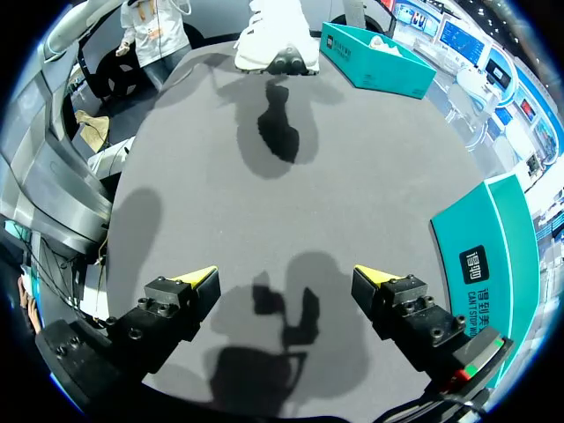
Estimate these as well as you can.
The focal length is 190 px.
Which object has the greater depth, the surface at column 172, row 158 or the surface at column 173, row 233? Answer: The surface at column 172, row 158
The surface at column 263, row 335 and the surface at column 348, row 267: distance? Roughly is fine. Answer: About 15 cm
How far does the surface at column 263, row 335 lie from the point of view of this shot? Roughly is fine. Answer: About 19 cm
In this picture, how far from the camera is the surface at column 348, row 267? Roughly is fine. Answer: About 24 cm
Could you estimate how far the surface at column 354, row 213 is from the camera? Roughly is fine. Answer: About 27 cm
